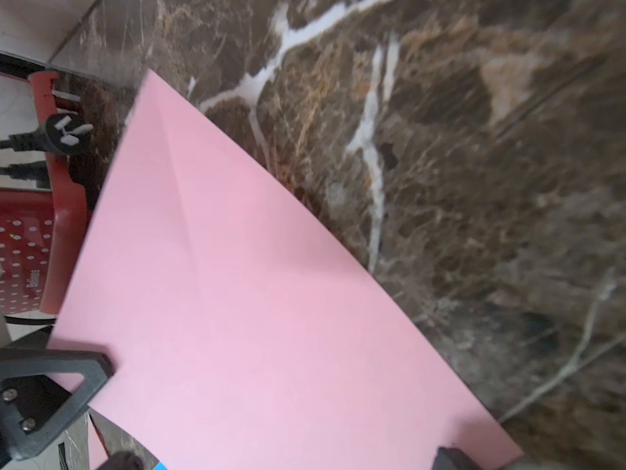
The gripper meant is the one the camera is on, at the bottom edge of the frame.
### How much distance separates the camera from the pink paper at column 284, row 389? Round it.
Maybe 14 centimetres.

